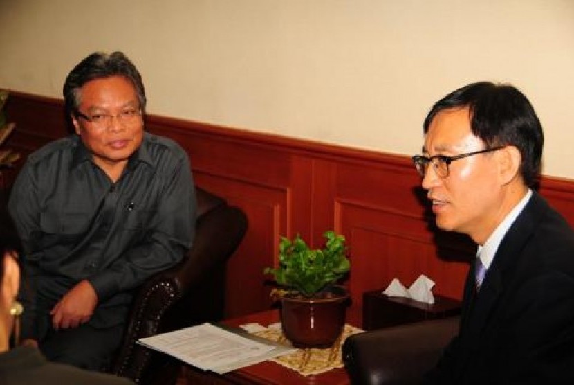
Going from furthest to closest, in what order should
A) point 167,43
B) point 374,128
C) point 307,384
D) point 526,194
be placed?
point 167,43 → point 374,128 → point 307,384 → point 526,194

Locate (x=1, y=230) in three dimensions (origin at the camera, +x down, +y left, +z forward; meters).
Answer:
(0.06, 0.43, 1.59)

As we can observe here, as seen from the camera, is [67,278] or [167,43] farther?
[167,43]

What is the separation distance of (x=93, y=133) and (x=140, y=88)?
27 centimetres

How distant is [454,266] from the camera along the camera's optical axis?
391cm

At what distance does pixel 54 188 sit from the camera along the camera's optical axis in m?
4.27

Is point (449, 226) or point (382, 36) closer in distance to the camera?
point (449, 226)

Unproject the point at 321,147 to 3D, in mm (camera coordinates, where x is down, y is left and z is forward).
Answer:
(-183, -143, 4289)

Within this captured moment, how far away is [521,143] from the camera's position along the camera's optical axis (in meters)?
2.85

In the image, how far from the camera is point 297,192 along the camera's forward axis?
449 centimetres

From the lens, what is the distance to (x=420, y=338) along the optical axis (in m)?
3.29

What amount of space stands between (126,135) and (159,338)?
0.87 m

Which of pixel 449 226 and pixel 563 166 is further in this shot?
pixel 563 166

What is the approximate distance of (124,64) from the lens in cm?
423

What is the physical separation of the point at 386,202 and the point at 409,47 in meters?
0.62

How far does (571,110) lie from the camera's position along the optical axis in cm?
346

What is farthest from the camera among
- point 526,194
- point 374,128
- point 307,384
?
point 374,128

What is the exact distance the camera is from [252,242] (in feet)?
15.7

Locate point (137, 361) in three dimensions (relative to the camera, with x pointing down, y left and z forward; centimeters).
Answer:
(63, 55, 387)

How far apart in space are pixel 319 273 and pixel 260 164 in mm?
1116

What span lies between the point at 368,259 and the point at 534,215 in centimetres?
150

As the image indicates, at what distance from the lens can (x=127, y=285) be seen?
4.12m

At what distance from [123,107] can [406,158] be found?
3.77 feet
